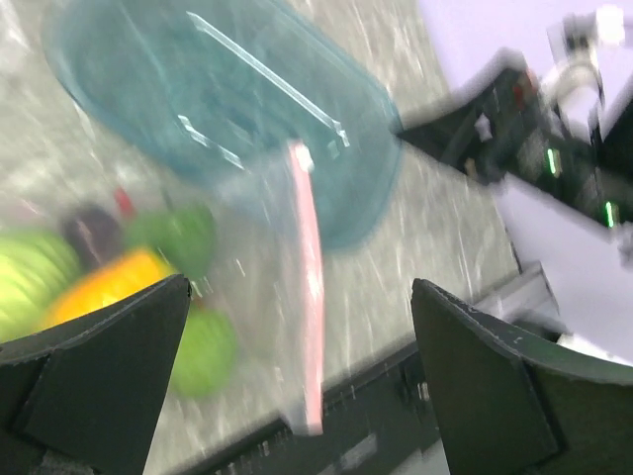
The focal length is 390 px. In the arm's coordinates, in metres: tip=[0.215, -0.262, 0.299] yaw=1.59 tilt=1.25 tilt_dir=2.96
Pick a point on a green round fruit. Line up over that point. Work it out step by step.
Green round fruit: at (205, 358)
Where the gripper would land: (163, 333)
Gap right in the picture: about 0.017 m
Gap up in the picture: about -0.024 m
Picture right, in the arm's axes = (cos(yaw), sin(yaw)) = (cos(1.59), sin(1.59)) = (-0.019, 1.000)
Picture up, in the arm's axes = (-sin(yaw), cos(yaw)) = (-1.000, -0.019)
Move = gap right * picture right + gap up * picture up = 0.017 * (-0.019, 1.000) + (-0.024) * (-1.000, -0.019) = (0.024, 0.017) m
New position = tip + move = (0.215, -0.262) + (0.024, 0.017) = (0.239, -0.245) m
Distance to move = sqrt(0.024^2 + 0.017^2) = 0.029 m
Lined up before moving (within 0.02 m)? 0.029 >= 0.02, so no
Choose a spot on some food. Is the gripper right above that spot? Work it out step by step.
Food: at (41, 266)
Where the gripper would land: (163, 333)
Gap right in the picture: about -0.103 m
Gap up in the picture: about 0.035 m
Picture right, in the arm's axes = (cos(yaw), sin(yaw)) = (cos(1.59), sin(1.59)) = (-0.019, 1.000)
Picture up, in the arm's axes = (-sin(yaw), cos(yaw)) = (-1.000, -0.019)
Move = gap right * picture right + gap up * picture up = -0.103 * (-0.019, 1.000) + 0.035 * (-1.000, -0.019) = (-0.033, -0.104) m
New position = tip + move = (0.215, -0.262) + (-0.033, -0.104) = (0.182, -0.366) m
Distance to move = sqrt((-0.033)^2 + (-0.104)^2) = 0.109 m
Lined up (within 0.02 m)? 0.109 >= 0.02, so no
